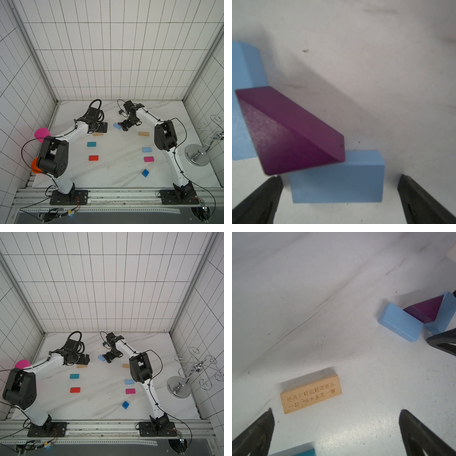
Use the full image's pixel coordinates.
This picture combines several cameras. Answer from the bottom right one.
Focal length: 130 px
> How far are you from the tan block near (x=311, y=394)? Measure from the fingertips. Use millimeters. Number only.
68
